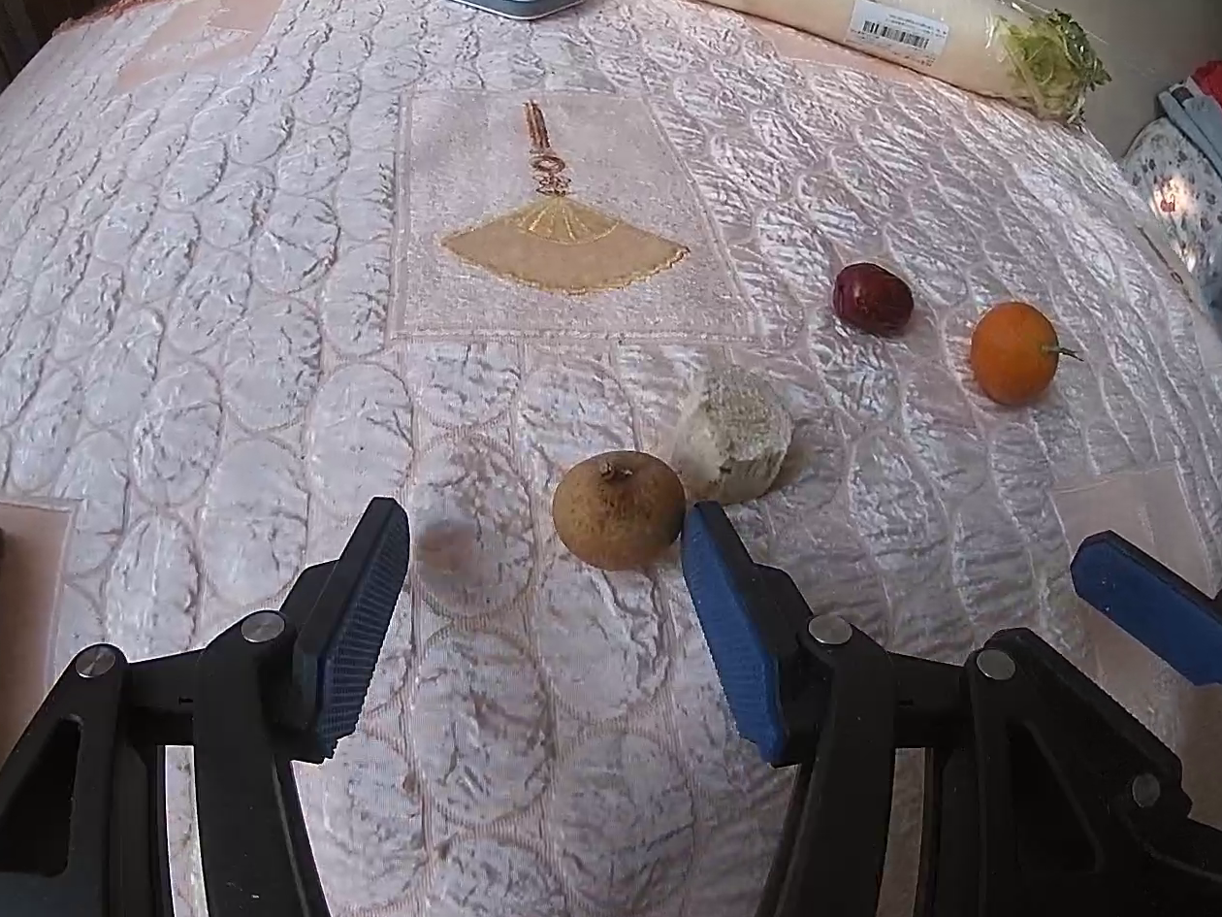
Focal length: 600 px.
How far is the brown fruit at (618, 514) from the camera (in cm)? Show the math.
Real size ≈ 2.5 cm
Edges: (618, 451), (618, 569)
Size in the image = 569 − 451 = 118 px
Depth = focal length × real size ÷ size in the image = 600 × 2.5 ÷ 118 = 12.7 cm
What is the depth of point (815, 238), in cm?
19.1
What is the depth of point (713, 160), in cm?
21.4
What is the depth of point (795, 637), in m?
0.075
